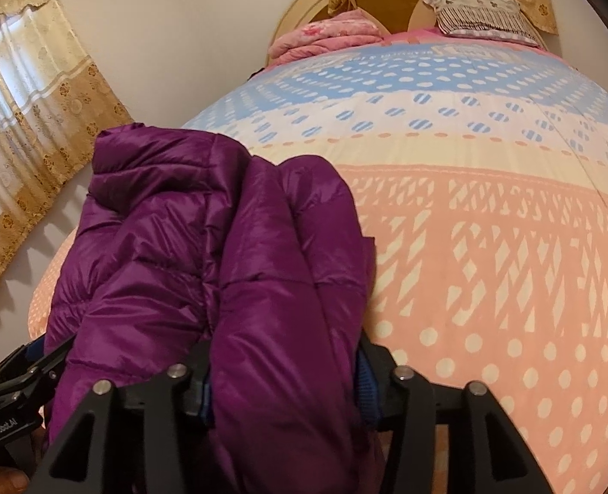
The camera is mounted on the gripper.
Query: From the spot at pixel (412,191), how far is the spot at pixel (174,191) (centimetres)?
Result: Straight line: 17.8 centimetres.
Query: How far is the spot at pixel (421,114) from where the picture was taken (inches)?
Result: The spot at pixel (421,114) sits about 11.3 inches away.
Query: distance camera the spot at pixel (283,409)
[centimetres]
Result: Roughly 6.5 centimetres.
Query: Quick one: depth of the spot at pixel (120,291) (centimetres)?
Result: Around 10.8 centimetres.
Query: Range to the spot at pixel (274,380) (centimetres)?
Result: 7.1 centimetres or so.
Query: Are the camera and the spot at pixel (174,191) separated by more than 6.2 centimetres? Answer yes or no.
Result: yes
